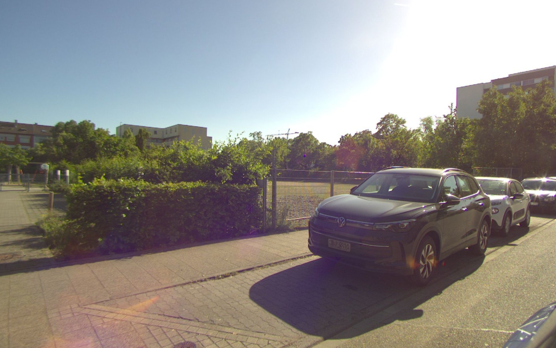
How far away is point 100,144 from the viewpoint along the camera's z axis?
51706 millimetres

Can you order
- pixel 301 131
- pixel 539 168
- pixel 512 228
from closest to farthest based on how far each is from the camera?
pixel 512 228 → pixel 539 168 → pixel 301 131

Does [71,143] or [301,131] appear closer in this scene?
[71,143]

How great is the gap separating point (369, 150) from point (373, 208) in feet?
176

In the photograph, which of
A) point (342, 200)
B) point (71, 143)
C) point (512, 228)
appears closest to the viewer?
point (342, 200)

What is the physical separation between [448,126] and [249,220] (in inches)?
2138

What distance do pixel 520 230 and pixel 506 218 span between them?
1517 millimetres

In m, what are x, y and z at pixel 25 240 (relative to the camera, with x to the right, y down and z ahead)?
(-5.32, 1.35, 6.53)

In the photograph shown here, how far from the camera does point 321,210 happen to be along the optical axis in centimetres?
485

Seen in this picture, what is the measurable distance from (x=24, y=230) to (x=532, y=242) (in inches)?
483

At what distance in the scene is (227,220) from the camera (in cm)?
712

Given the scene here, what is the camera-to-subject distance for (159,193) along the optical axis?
619cm

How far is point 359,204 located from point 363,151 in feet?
180

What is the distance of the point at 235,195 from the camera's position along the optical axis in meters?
7.09

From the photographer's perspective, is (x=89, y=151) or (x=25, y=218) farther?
(x=89, y=151)

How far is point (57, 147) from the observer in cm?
5104

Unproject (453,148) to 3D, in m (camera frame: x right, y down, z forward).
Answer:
(29.70, -4.17, 52.51)

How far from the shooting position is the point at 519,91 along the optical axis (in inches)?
1075

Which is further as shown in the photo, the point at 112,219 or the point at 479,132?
the point at 479,132

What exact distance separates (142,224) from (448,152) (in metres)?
51.5

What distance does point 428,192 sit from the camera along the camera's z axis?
5.85m

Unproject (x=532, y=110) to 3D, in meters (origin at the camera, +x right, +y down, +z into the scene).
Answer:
(21.31, -5.11, 26.00)

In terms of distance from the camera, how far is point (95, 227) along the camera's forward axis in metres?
5.14
